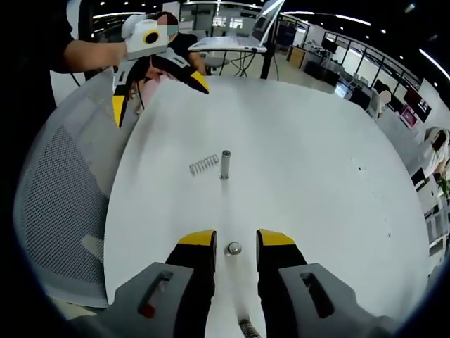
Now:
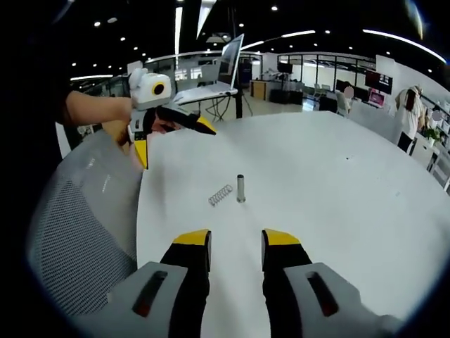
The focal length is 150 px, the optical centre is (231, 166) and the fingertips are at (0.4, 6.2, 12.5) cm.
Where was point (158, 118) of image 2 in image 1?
[152, 66]
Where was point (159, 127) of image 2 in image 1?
[155, 74]
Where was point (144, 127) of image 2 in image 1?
[128, 80]
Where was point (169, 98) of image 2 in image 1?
[165, 46]
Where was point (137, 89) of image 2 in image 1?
[129, 37]
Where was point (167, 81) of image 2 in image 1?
[162, 29]
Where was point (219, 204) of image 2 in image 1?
[199, 175]
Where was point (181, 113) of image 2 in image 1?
[175, 64]
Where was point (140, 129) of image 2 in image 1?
[123, 82]
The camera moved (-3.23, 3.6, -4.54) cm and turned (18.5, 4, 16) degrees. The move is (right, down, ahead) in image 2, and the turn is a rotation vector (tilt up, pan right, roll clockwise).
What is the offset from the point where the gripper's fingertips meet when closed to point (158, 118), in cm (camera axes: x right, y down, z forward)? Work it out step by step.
Match in image 1: (152, 66)
Lens distortion: too large to triangulate
Depth by eye: about 24.3 cm
Right of the camera: about -13.4 cm
Down from the camera: about -8.9 cm
From the fingertips = (right, down, depth) - fingertips = (-13.4, -8.9, 24.3) - (0.4, 6.2, 12.5) = (-13.8, -15.1, 11.8) cm
Is that point where the fingertips would close? no
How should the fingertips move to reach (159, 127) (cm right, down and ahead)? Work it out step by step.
Match in image 1: (155, 74)
Lens distortion: too large to triangulate
Depth by eye: about 26.7 cm
Right of the camera: about -14.2 cm
Down from the camera: about -7.9 cm
From the fingertips = (right, down, depth) - fingertips = (-14.2, -7.9, 26.7) - (0.4, 6.2, 12.5) = (-14.6, -14.1, 14.2) cm
Is that point where the fingertips would close? no
